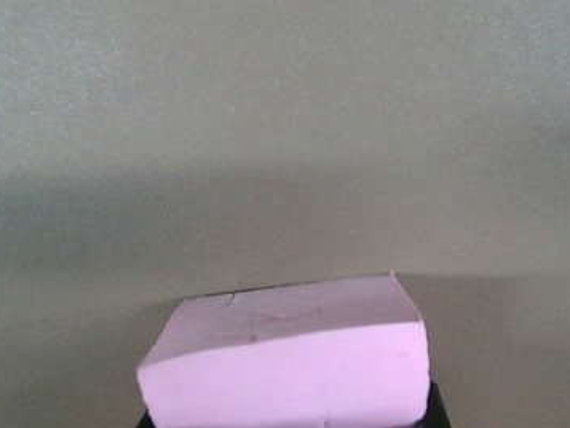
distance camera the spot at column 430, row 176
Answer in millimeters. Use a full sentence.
The spot at column 430, row 176 sits 181 millimeters from the camera.

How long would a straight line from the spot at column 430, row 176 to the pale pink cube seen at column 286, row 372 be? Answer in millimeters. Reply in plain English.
Straight-line distance, the spot at column 430, row 176 to the pale pink cube seen at column 286, row 372: 80 millimeters.

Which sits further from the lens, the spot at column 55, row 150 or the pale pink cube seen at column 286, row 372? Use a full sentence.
When the pale pink cube seen at column 286, row 372 and the spot at column 55, row 150 are compared by camera distance, the farther is the spot at column 55, row 150.

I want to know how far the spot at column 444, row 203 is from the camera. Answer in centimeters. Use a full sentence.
The z-distance from the camera to the spot at column 444, row 203 is 18.2 centimeters.

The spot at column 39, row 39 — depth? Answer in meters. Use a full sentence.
The depth of the spot at column 39, row 39 is 0.192 meters.

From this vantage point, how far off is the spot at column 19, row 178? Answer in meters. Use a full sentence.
The depth of the spot at column 19, row 178 is 0.200 meters.

